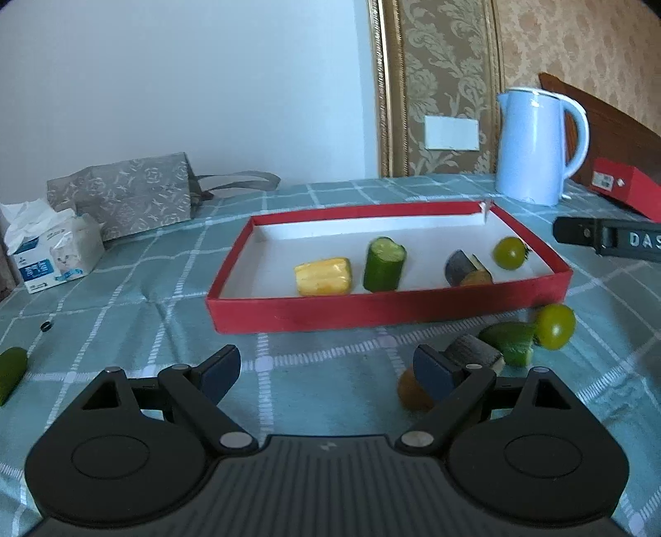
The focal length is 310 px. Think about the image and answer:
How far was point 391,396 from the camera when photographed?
176mm

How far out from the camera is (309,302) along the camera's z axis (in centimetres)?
21.5

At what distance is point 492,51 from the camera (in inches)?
23.98

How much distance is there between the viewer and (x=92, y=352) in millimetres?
211

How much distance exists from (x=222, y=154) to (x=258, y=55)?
277 millimetres

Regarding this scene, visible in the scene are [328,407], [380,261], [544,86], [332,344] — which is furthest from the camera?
[544,86]

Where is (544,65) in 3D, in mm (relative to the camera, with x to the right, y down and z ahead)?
(758, -737, 690)

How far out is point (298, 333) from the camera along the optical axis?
0.232 metres

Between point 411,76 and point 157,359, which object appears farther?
point 411,76

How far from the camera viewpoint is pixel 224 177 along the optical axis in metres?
0.569

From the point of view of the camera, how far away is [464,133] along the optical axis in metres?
0.717

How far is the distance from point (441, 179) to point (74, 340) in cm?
70.9

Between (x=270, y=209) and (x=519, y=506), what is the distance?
506mm

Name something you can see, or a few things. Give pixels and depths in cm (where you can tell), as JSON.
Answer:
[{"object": "tissue box", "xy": [54, 248]}, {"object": "red tray", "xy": [388, 308], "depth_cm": 22.0}, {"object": "grey bag", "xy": [124, 198], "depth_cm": 42.8}, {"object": "red box", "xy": [624, 188]}, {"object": "blue kettle", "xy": [535, 147], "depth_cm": 46.0}, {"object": "green tomato", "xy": [509, 253], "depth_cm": 27.4}]

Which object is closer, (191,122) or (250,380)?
(250,380)

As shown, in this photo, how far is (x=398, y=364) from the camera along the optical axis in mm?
198

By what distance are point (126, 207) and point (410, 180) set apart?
0.566 m

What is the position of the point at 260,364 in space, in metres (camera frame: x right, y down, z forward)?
(-0.047, 0.061, 0.206)
